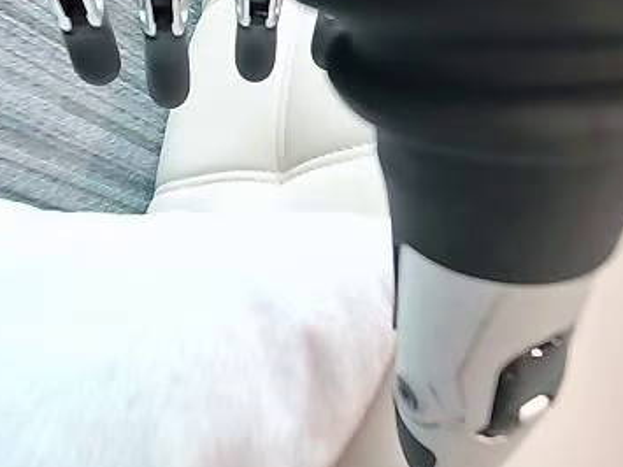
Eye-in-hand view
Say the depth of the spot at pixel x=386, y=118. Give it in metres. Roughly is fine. 0.06 m
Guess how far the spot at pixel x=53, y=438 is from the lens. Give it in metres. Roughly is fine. 0.12 m
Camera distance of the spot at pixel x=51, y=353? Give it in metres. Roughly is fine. 0.13 m
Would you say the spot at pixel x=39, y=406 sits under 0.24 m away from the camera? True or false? true
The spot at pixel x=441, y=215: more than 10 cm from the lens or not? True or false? false
